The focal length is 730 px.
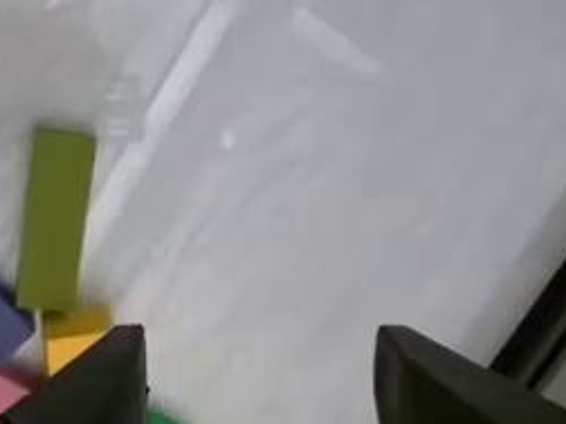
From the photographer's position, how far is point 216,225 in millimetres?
323

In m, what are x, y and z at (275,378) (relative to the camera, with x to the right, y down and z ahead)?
(-0.005, 0.079, 0.349)

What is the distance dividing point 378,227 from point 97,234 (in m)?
0.131

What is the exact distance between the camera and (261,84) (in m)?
0.318

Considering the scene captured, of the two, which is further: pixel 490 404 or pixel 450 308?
pixel 450 308

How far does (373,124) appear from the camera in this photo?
0.342 meters

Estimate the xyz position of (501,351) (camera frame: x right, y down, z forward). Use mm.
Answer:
(110, 72, 394)

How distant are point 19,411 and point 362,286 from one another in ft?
0.954

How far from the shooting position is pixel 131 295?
31.5 cm

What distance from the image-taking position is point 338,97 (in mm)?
333

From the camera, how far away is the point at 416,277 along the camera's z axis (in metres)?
0.366

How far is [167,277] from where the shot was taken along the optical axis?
319 millimetres

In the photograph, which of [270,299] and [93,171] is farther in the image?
[270,299]

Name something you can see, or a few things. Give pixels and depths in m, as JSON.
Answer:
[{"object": "olive bar", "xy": [59, 214], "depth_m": 0.284}]

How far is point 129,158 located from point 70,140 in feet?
0.099

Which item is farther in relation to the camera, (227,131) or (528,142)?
(528,142)

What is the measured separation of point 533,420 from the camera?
0.077m

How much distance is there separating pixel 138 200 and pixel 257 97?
0.221 feet
